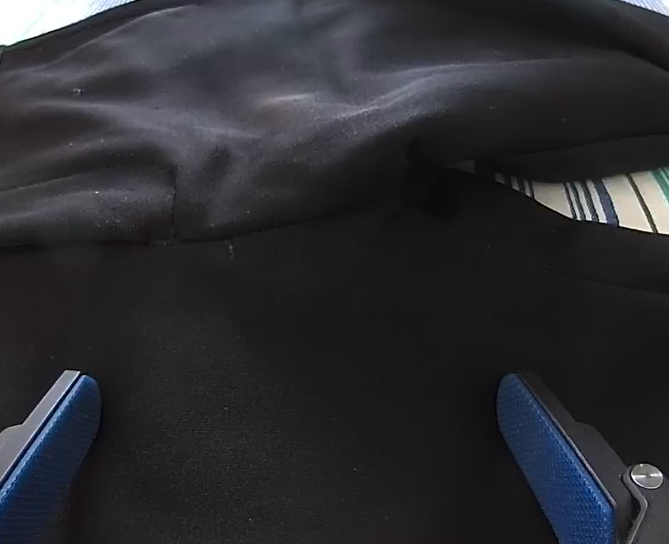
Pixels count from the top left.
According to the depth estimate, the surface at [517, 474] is 94 millimetres from the camera.
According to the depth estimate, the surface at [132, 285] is 123 millimetres from the camera.
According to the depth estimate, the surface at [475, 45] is 182 millimetres from the camera.
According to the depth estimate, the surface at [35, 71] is 193 millimetres from the camera.
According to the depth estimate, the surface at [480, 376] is 108 millimetres from the camera.
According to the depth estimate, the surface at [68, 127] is 157 millimetres from the camera.
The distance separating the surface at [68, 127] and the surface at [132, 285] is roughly 83 millimetres.
